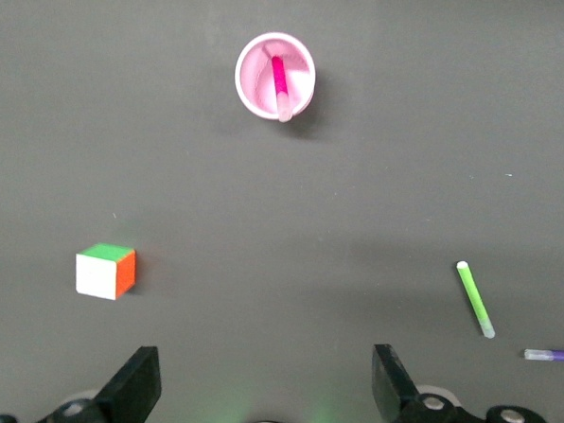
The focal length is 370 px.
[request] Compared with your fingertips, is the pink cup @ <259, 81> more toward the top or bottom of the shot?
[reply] top
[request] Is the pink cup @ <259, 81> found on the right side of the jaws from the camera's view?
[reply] no
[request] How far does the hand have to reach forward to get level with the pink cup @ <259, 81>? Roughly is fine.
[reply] 35 cm
